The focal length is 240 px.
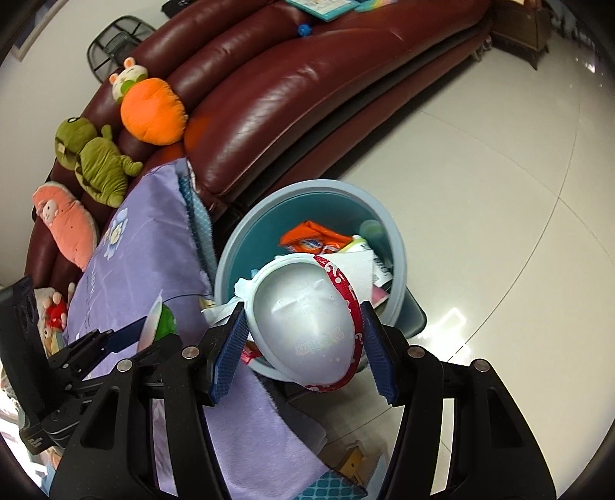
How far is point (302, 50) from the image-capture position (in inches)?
20.44

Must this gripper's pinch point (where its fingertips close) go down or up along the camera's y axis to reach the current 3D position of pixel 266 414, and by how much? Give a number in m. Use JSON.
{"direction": "down", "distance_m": 0.141}

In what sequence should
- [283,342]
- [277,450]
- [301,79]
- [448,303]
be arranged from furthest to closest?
[448,303] > [301,79] > [277,450] > [283,342]

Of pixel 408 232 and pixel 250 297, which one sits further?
pixel 408 232

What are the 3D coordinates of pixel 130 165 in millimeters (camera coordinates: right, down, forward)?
(-676, -319, 698)

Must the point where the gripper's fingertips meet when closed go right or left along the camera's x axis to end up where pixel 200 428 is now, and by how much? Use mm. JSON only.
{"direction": "left", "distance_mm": 26}

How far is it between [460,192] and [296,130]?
516 millimetres

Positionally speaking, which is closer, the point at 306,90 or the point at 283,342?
the point at 283,342

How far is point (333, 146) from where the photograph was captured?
2.123 ft

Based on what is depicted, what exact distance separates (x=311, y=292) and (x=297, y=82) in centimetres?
55.3

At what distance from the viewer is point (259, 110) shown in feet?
1.60

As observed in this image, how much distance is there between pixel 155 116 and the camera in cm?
64.0

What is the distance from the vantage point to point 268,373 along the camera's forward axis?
0.21 m

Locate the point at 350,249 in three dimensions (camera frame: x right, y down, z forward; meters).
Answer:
(0.063, 0.003, 0.314)

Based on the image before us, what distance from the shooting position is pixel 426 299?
1.802 ft

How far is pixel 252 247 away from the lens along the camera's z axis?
0.33 meters

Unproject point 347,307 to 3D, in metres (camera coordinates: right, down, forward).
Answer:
(0.021, 0.028, 0.108)

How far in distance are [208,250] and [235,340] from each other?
1.241 ft

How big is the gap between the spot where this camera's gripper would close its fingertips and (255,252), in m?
0.22

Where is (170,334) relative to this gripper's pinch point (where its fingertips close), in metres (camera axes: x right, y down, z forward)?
(-0.101, 0.028, 0.019)

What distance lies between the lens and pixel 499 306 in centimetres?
44.0

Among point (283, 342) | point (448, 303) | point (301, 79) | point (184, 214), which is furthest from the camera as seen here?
point (448, 303)

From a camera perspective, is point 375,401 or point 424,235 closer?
point 375,401

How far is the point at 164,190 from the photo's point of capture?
1.475 ft

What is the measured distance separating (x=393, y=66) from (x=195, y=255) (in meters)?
0.72

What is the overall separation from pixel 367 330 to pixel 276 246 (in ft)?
0.85

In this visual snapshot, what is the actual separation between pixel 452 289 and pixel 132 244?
0.73m
